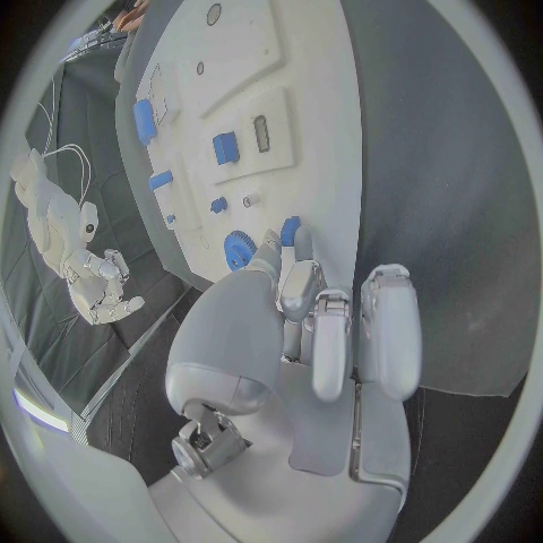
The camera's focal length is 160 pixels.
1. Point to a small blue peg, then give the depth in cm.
(290, 232), 13.0 centimeters
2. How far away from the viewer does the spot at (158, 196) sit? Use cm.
25.0 centimeters.
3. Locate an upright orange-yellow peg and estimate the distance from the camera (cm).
I don't see an upright orange-yellow peg.
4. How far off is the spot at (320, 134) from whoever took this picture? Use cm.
9.2 centimeters, roughly.
